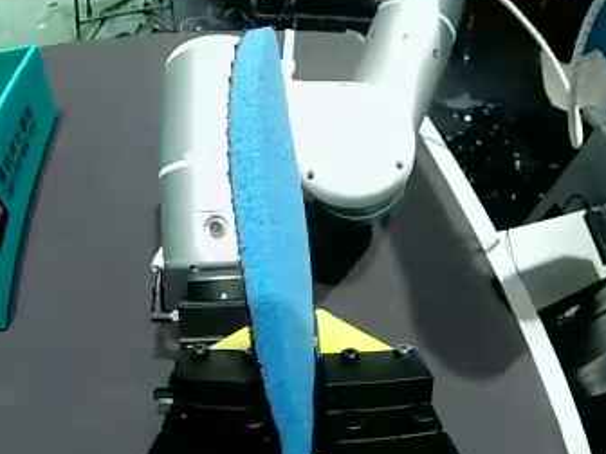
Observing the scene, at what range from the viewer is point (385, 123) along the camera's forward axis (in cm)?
27.4

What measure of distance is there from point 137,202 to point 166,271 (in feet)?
0.753

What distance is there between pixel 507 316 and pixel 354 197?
1.021ft

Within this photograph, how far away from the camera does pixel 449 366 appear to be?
15.42 inches

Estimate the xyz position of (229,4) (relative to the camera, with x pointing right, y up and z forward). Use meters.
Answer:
(-0.532, 1.535, 2.309)

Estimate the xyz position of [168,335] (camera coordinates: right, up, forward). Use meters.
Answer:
(-0.140, -0.117, 0.373)

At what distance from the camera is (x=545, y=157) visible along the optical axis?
70.02 inches

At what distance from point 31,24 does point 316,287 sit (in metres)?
3.060

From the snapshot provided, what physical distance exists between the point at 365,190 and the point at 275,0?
2513 mm

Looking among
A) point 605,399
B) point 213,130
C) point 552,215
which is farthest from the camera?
point 552,215

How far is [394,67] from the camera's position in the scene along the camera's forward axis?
1.118ft

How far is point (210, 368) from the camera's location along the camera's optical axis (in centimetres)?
8.5

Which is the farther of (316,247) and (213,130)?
(316,247)

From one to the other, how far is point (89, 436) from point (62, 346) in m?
0.102

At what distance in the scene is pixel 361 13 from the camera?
94.54 inches

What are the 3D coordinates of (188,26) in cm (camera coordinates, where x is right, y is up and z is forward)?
(-75.5, 126.3, 212.7)

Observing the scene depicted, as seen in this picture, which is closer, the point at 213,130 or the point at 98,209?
the point at 213,130

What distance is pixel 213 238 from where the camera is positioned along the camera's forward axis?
0.256m

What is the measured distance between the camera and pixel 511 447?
33.5 cm

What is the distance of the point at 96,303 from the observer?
1.232ft

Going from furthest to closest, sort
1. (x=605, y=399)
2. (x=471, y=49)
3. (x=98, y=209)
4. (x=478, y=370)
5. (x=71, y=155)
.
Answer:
(x=471, y=49), (x=605, y=399), (x=71, y=155), (x=98, y=209), (x=478, y=370)

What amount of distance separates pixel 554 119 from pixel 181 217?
8.508 feet

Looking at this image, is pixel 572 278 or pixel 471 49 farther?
pixel 471 49
